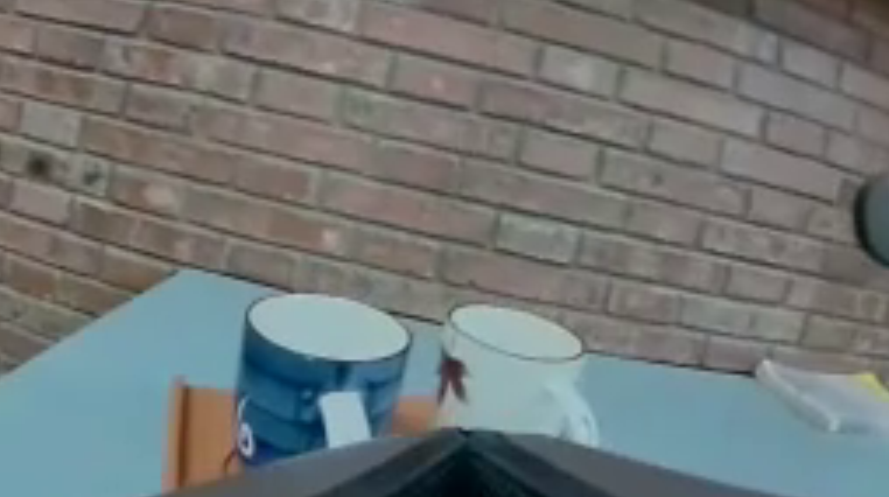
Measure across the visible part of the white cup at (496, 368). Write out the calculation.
Actual span: about 7.2 cm
Opposite edges: (441, 361), (580, 380)
Apparent span = sqrt((580 - 441)^2 + (380 - 361)^2) = 140 px
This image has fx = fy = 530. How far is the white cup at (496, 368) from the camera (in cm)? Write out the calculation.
Distance = focal length * actual span / apparent span = 530 * 7.2 / 140 = 27.3 cm
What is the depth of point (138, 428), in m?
0.331
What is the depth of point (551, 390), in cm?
25.7
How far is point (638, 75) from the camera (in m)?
0.693
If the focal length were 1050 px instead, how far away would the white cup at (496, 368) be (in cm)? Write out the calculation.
Distance = focal length * actual span / apparent span = 1050 * 7.2 / 140 = 54.0 cm
